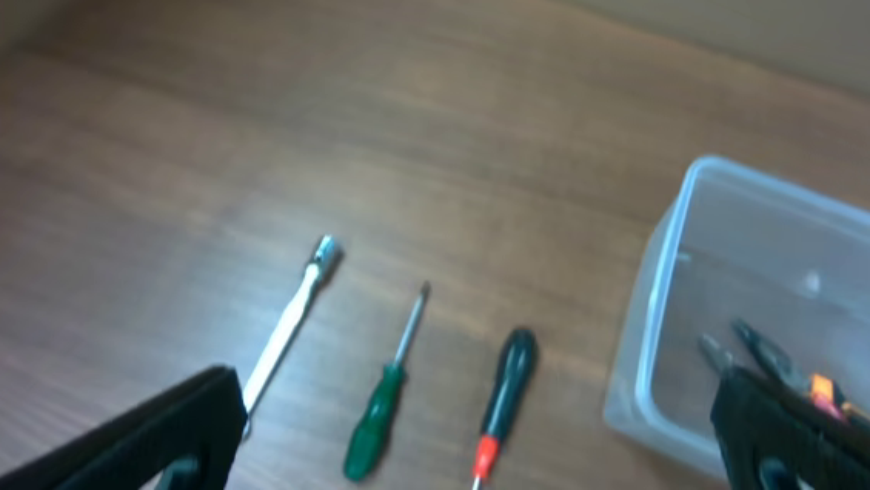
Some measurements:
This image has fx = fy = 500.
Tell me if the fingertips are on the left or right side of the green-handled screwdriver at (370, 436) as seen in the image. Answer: right
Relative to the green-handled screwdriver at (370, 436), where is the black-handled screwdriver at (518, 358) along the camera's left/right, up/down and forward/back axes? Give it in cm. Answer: right by 9.4, up by 4.1, forward by 2.9
